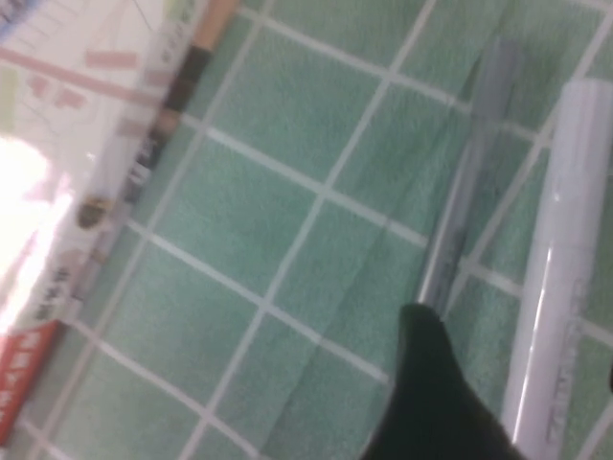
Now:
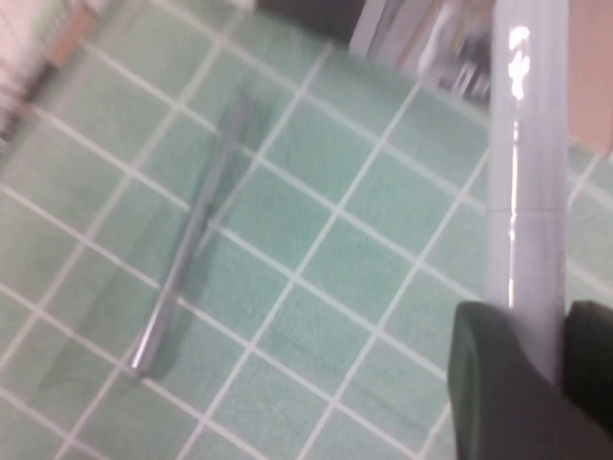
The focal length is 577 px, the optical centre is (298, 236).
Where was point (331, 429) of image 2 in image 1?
out of view
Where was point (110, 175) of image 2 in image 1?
[298, 204]
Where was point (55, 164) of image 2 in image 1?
[220, 196]
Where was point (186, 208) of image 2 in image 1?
[421, 243]
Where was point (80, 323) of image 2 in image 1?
[279, 436]
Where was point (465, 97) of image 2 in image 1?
out of view
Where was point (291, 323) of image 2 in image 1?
out of view
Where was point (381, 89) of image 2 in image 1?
out of view
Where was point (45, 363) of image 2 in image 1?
out of view
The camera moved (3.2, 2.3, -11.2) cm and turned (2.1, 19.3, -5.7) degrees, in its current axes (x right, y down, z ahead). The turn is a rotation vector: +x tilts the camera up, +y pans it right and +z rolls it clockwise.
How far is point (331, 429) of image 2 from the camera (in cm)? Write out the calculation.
Same point in image 1: out of view, so can't triangulate
Depth by eye ≈ 27.8 cm
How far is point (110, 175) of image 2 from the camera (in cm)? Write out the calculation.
Same point in image 1: (298, 204)
Lens distortion: small
Without the rotation = (298, 204) rotated by (-2.1, -19.3, 5.7) degrees = (99, 214)
Disparity in y = 214 - 175 = 39 px
Pixels from centre = 214 - 236 = -22 px
Depth = (focal length × move down - pixels from centre × move ahead) / disparity = (577 × 2.3 - (-22) × (-11.2)) / 39 = (1327.1 - 246.4) / 39 = 1080.7 / 39 = 27.7 cm
